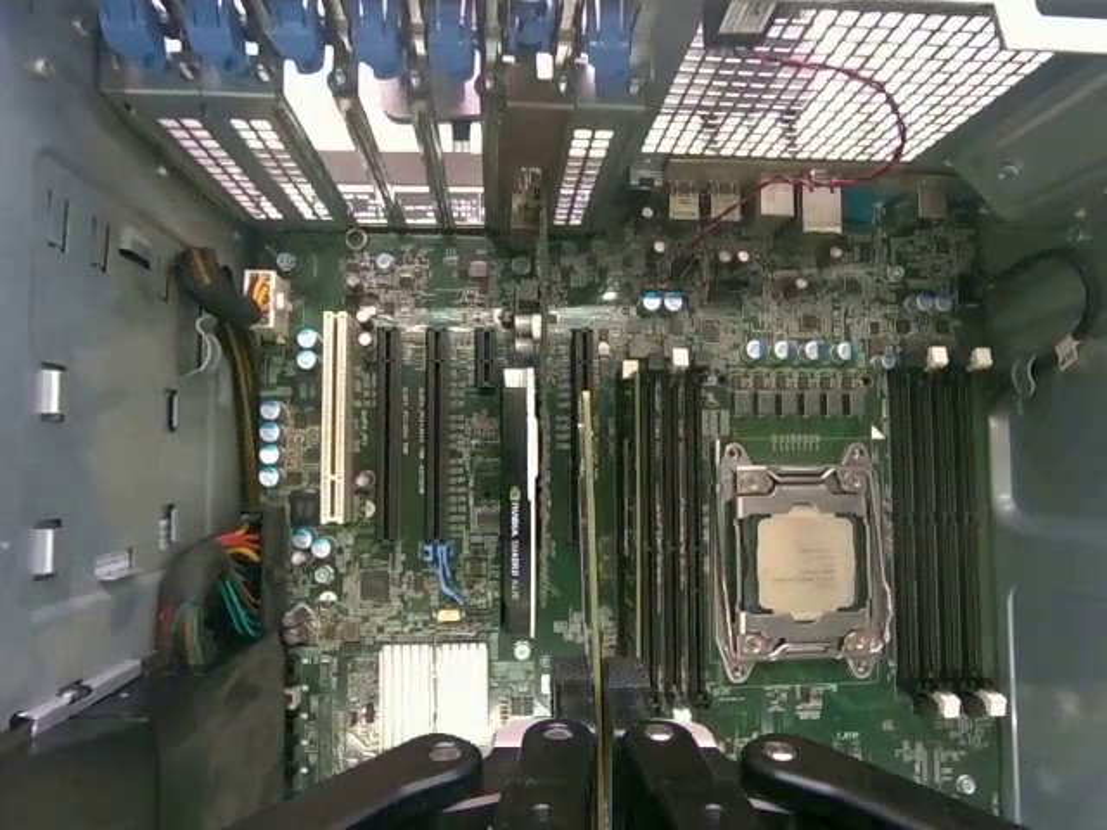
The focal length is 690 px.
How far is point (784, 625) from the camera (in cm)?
29.1
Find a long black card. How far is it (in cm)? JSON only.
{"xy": [518, 502], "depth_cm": 22.2}
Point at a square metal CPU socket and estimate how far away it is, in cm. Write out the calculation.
Position in the image: (806, 564)
Opposite edges: (801, 467), (801, 657)
Size in the image = 657 − 467 = 190 px
Actual size ≈ 8.2 cm
Distance from the camera = focal length × actual size ÷ size in the image = 690 × 8.2 ÷ 190 = 29.8 cm
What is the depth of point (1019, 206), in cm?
25.5
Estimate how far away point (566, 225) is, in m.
0.287
